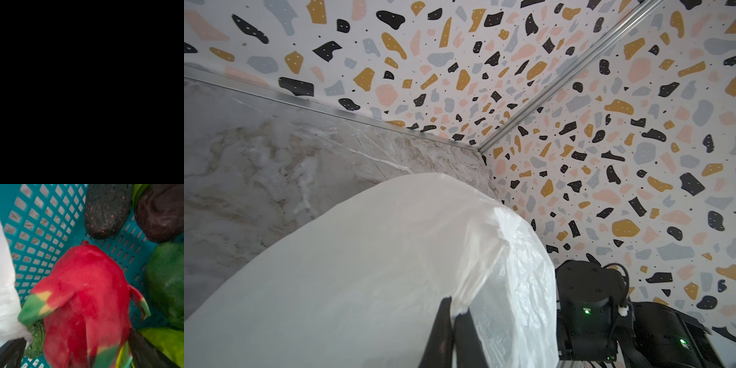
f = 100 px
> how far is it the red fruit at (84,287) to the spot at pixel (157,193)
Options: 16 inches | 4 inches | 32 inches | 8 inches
4 inches
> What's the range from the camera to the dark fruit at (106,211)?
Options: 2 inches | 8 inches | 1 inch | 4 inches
4 inches
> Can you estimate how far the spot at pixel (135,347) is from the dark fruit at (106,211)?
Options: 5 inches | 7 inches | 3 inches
5 inches
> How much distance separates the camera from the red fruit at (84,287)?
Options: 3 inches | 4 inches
3 inches
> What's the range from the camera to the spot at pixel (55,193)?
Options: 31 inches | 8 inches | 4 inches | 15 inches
4 inches
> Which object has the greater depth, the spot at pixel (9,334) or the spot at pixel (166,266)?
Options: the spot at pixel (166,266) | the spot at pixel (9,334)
the spot at pixel (166,266)
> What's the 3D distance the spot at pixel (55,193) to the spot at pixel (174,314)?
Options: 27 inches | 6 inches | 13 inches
6 inches
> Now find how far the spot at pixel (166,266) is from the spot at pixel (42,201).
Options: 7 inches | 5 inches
5 inches
